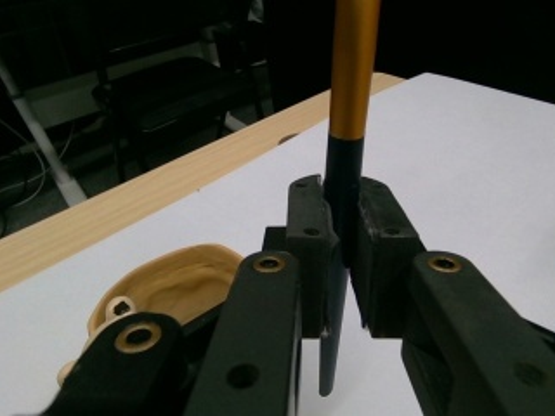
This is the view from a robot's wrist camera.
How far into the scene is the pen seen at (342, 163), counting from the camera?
90 millimetres
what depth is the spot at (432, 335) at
64 millimetres
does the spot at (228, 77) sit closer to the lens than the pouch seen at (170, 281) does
Nope
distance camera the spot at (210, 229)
327 millimetres
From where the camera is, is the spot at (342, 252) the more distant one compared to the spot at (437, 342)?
Yep
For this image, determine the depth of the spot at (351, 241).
98 millimetres
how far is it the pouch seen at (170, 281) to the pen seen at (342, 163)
145 millimetres
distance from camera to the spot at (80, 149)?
1805 millimetres
